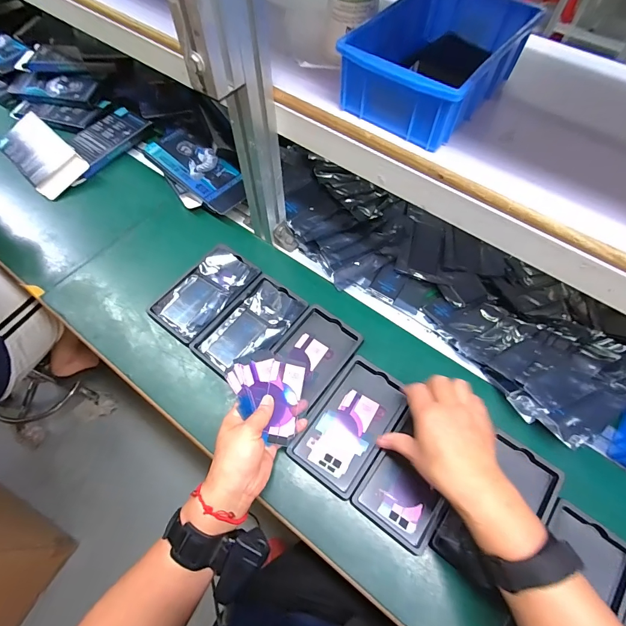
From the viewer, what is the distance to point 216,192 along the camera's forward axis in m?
0.607

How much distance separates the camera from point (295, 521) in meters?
0.411

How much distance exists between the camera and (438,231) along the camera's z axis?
0.579m

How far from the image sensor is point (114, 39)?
1.815 feet

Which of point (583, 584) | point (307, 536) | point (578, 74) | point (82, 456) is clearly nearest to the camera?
point (583, 584)

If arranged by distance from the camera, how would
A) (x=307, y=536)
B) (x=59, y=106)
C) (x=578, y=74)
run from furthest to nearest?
(x=59, y=106), (x=578, y=74), (x=307, y=536)

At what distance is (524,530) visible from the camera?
29.4cm

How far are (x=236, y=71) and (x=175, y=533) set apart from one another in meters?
0.460

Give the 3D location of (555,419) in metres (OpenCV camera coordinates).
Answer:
(0.289, 0.128, 0.423)

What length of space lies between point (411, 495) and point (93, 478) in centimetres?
105.2

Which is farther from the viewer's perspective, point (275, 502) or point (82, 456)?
point (82, 456)

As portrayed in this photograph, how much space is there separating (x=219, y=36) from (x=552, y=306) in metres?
0.533

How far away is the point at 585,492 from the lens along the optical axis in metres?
0.446

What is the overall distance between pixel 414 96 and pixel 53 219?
0.619 meters

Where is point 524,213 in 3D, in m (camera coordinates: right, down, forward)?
(0.194, -0.091, 0.335)

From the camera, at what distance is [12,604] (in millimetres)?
821

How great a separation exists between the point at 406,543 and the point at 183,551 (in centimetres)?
23.7

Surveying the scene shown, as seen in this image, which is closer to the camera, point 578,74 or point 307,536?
point 307,536

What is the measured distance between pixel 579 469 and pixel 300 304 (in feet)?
1.372

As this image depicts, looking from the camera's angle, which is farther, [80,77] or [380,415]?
[80,77]

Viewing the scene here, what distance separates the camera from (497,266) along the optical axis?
56.0 cm

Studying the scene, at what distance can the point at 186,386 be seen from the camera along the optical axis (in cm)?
48.1

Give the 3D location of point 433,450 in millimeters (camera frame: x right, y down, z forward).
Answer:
(115, 132, 336)
